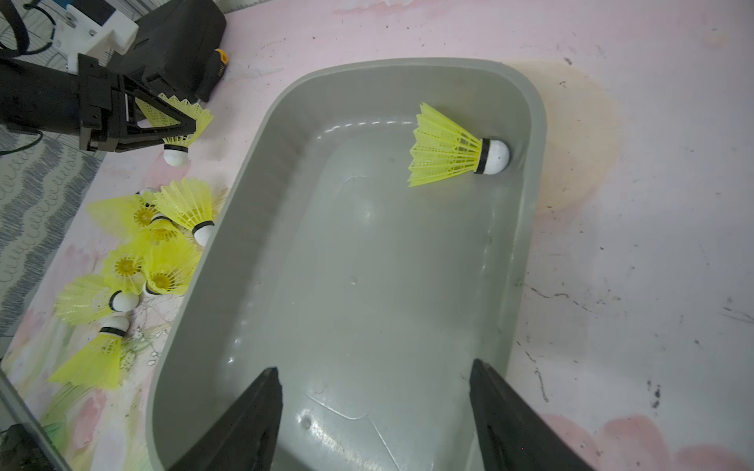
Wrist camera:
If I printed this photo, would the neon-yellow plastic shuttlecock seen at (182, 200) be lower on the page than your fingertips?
No.
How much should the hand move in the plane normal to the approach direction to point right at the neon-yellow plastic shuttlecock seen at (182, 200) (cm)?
Move the gripper 24cm to the left and 3cm down.
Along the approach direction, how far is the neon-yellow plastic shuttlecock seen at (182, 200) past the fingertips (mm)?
That'd be 244mm.
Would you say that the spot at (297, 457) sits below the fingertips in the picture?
Yes.
